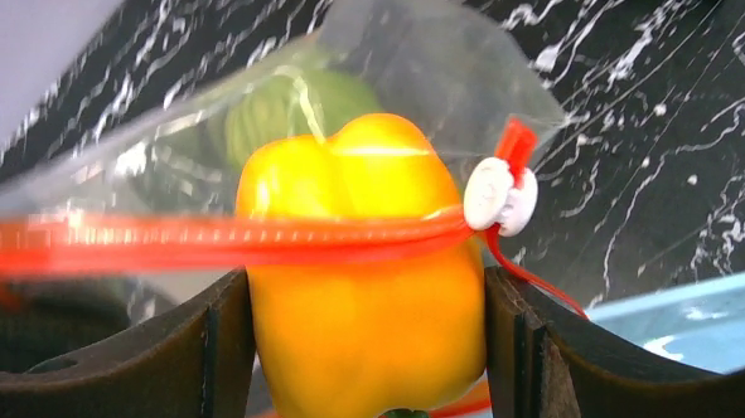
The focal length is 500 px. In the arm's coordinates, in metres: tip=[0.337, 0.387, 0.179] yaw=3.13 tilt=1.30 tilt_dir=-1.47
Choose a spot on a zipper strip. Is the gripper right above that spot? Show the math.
Zipper strip: pixel (227, 241)
Going straight down, the gripper lands at: (377, 274)
Gap right in the image ≈ -0.012 m
Gap up in the image ≈ -0.006 m, after correcting for the viewing angle (in raw pixels, the point is above the landing spot)
Image right, in the arm's axes = (cos(yaw), sin(yaw)) = (cos(3.13), sin(3.13)) = (-1.000, 0.012)
Image up, in the arm's axes = (-sin(yaw), cos(yaw)) = (-0.012, -1.000)
Move = gap right × image right + gap up × image up = -0.012 × (-1.000, 0.012) + (-0.006) × (-0.012, -1.000) = (0.012, 0.006) m
Goal = tip + move = (0.337, 0.387) + (0.012, 0.006) = (0.349, 0.393) m
Distance to move = √(0.012² + 0.006²) = 0.013 m
Lined up (within 0.02 m)? 0.013 < 0.02, so yes
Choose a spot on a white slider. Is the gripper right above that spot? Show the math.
White slider: pixel (501, 197)
Going straight down, the gripper lands at: (377, 274)
Gap right in the image ≈ 0.042 m
Gap up in the image ≈ 0.006 m
Image right, in the arm's axes = (cos(yaw), sin(yaw)) = (cos(3.13), sin(3.13)) = (-1.000, 0.012)
Image up, in the arm's axes = (-sin(yaw), cos(yaw)) = (-0.012, -1.000)
Move = gap right × image right + gap up × image up = 0.042 × (-1.000, 0.012) + 0.006 × (-0.012, -1.000) = (-0.042, -0.005) m
Goal = tip + move = (0.337, 0.387) + (-0.042, -0.005) = (0.295, 0.382) m
Distance to move = √((-0.042)² + (-0.005)²) = 0.042 m
Lined up (within 0.02 m)? 0.042 ≥ 0.02, so no
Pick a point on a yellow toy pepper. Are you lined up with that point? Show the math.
Yellow toy pepper: pixel (366, 327)
Going straight down, the gripper lands at: (377, 274)
Gap right in the image ≈ 0.008 m, after correcting for the viewing angle (in raw pixels, the point is left of the landing spot)
Gap up in the image ≈ -0.022 m
Image right, in the arm's axes = (cos(yaw), sin(yaw)) = (cos(3.13), sin(3.13)) = (-1.000, 0.012)
Image up, in the arm's axes = (-sin(yaw), cos(yaw)) = (-0.012, -1.000)
Move = gap right × image right + gap up × image up = 0.008 × (-1.000, 0.012) + (-0.022) × (-0.012, -1.000) = (-0.008, 0.022) m
Goal = tip + move = (0.337, 0.387) + (-0.008, 0.022) = (0.329, 0.409) m
Distance to move = √((-0.008)² + 0.022²) = 0.023 m
Lined up (within 0.02 m)? 0.023 ≥ 0.02, so no
